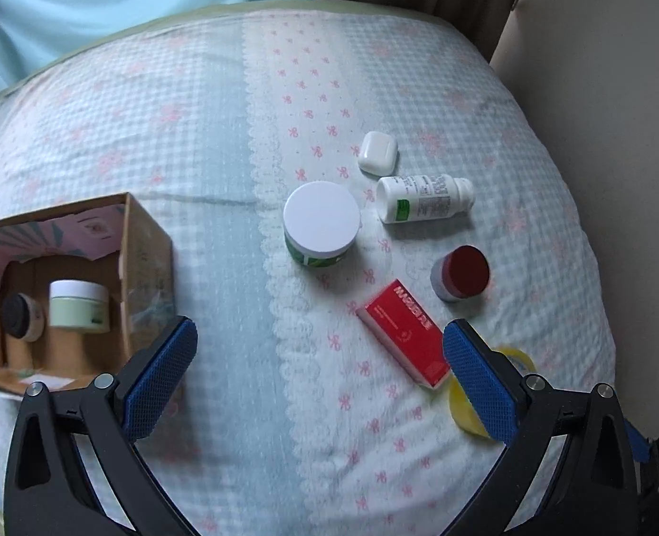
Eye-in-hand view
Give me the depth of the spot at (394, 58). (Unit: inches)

around 15.3 in

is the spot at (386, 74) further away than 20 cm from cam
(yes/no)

yes

